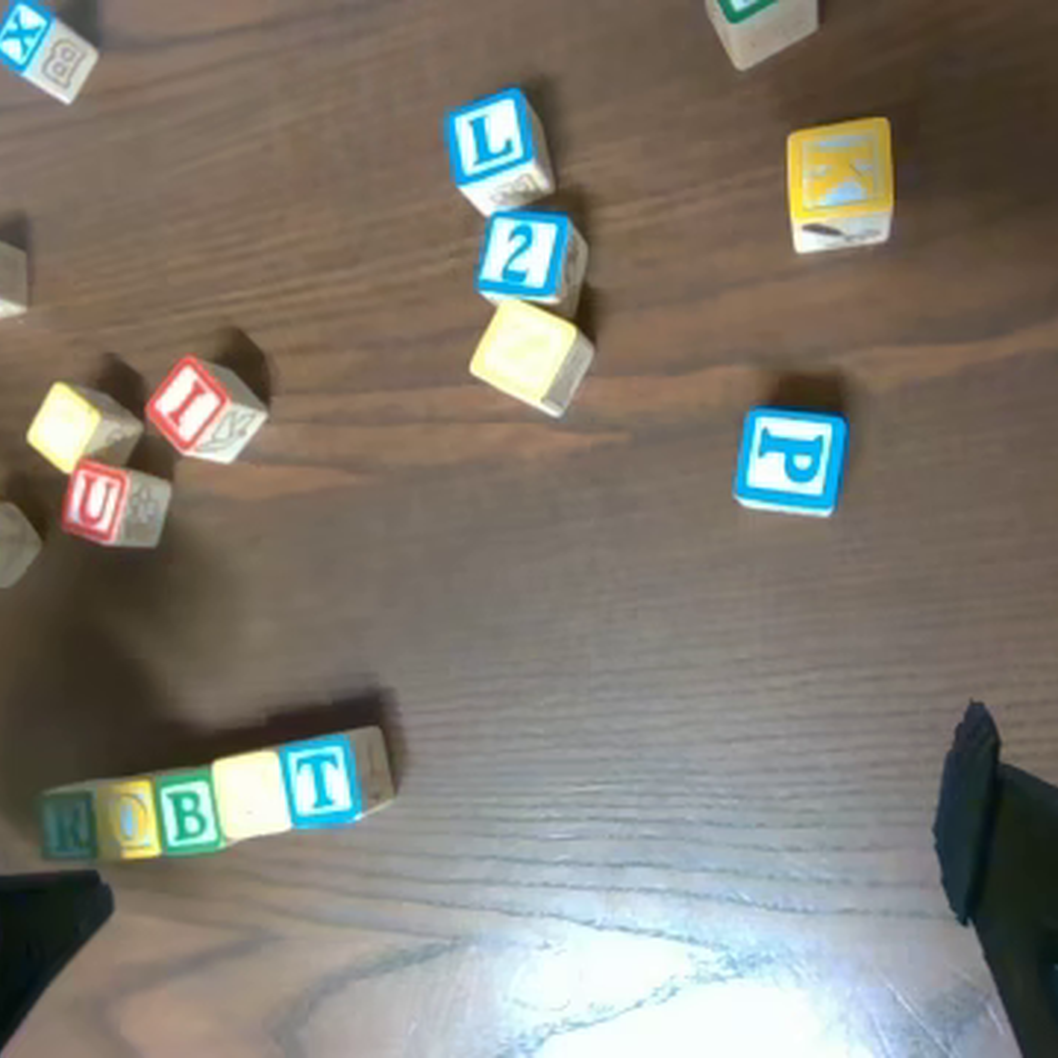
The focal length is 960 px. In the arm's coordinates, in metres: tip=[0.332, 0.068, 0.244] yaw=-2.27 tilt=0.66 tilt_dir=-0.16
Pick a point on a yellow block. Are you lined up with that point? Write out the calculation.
Yellow block: pixel (251, 780)
Going straight down, the gripper lands at: (717, 712)
Error right in the picture ≈ -0.169 m
Error up in the picture ≈ -0.028 m
Picture right, in the arm's axes = (cos(yaw), sin(yaw)) = (cos(-2.27), sin(-2.27)) = (-0.644, -0.765)
Picture up, in the arm's axes = (-sin(yaw), cos(yaw)) = (0.765, -0.644)
Move = error right · picture right + error up · picture up = -0.169 · (-0.644, -0.765) + (-0.028) · (0.765, -0.644) = (0.087, 0.147) m
Goal = tip + move = (0.332, 0.068) + (0.087, 0.147) = (0.419, 0.215) m
Distance to move = √(0.087² + 0.147²) = 0.171 m
Lined up (within 0.02 m)? 0.171 ≥ 0.02, so no
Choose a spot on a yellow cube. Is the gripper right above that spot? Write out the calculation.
Yellow cube: pixel (839, 151)
Going straight down, the gripper lands at: (717, 712)
Error right in the picture ≈ 0.047 m
Error up in the picture ≈ 0.177 m
Picture right, in the arm's axes = (cos(yaw), sin(yaw)) = (cos(-2.27), sin(-2.27)) = (-0.644, -0.765)
Picture up, in the arm's axes = (-sin(yaw), cos(yaw)) = (0.765, -0.644)
Move = error right · picture right + error up · picture up = 0.047 · (-0.644, -0.765) + 0.177 · (0.765, -0.644) = (0.105, -0.150) m
Goal = tip + move = (0.332, 0.068) + (0.105, -0.150) = (0.437, -0.082) m
Distance to move = √(0.105² + (-0.150)²) = 0.183 m
Lined up (within 0.02 m)? 0.183 ≥ 0.02, so no
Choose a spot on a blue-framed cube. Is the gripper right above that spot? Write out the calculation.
Blue-framed cube: pixel (792, 456)
Going straight down, the gripper lands at: (717, 712)
Error right in the picture ≈ 0.029 m
Error up in the picture ≈ 0.082 m
Picture right, in the arm's axes = (cos(yaw), sin(yaw)) = (cos(-2.27), sin(-2.27)) = (-0.644, -0.765)
Picture up, in the arm's axes = (-sin(yaw), cos(yaw)) = (0.765, -0.644)
Move = error right · picture right + error up · picture up = 0.029 · (-0.644, -0.765) + 0.082 · (0.765, -0.644) = (0.044, -0.075) m
Goal = tip + move = (0.332, 0.068) + (0.044, -0.075) = (0.376, -0.007) m
Distance to move = √(0.044² + (-0.075)²) = 0.087 m
Lined up (within 0.02 m)? 0.087 ≥ 0.02, so no
